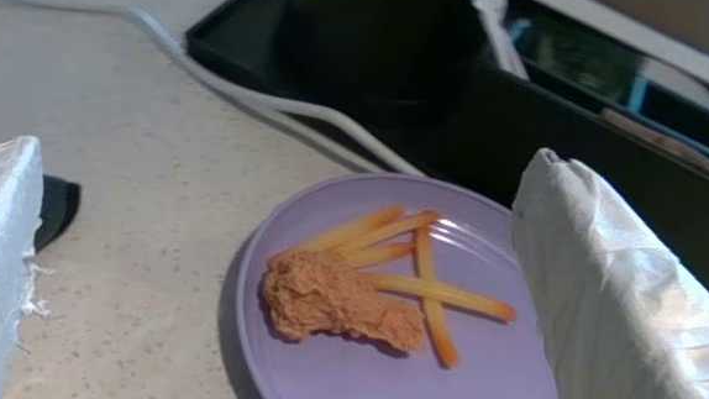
> How much more distant than pixel [314, 365] is pixel [182, 74]? (Unit: cm)
approx. 11.4 centimeters
> How much more distant than pixel [176, 239] is pixel [447, 101]? (Unit: cm)
approx. 6.3 centimeters
> From pixel [157, 285], how far is the black box at [631, 113]? (Unit: cm)
approx. 26.7 centimeters
